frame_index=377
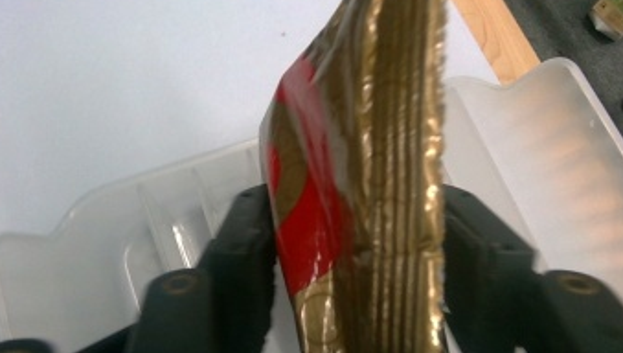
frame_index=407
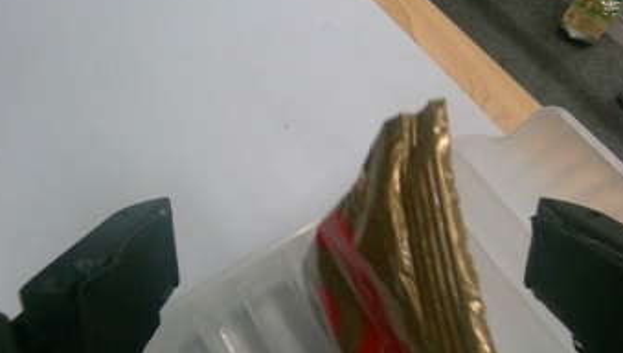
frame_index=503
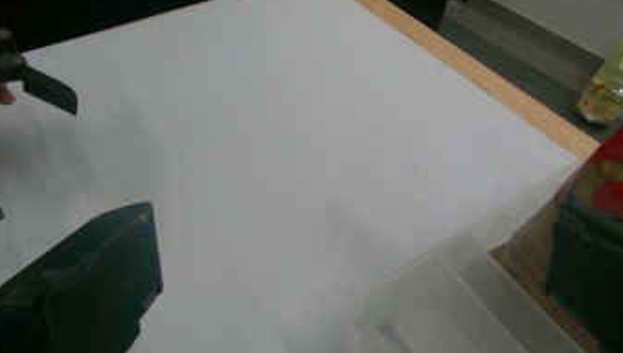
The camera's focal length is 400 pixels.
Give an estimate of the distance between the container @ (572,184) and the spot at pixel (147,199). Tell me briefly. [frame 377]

Roughly 22.2 centimetres in a straight line.

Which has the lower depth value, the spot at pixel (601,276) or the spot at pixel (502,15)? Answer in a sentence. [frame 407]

The spot at pixel (601,276) is closest.

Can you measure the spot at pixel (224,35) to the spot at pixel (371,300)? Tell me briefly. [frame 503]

Just about 35.8 centimetres.

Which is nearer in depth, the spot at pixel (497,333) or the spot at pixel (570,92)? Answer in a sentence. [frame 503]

It's the spot at pixel (497,333).

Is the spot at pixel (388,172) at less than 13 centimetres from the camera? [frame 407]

yes

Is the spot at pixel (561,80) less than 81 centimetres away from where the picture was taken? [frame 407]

no

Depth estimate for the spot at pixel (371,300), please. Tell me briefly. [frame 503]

24.6 centimetres from the camera.

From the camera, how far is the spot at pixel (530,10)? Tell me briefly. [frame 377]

About 115.6 centimetres from the camera.

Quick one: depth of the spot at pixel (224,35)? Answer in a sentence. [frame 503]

I'd estimate 47.2 centimetres.

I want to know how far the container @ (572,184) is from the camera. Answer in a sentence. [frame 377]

Its depth is about 19.4 centimetres.

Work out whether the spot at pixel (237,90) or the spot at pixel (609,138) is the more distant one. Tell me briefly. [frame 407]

Probably the spot at pixel (609,138).

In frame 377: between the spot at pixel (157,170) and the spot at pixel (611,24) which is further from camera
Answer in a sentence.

The farther one is the spot at pixel (611,24).

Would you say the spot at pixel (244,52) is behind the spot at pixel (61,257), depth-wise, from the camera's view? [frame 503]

yes

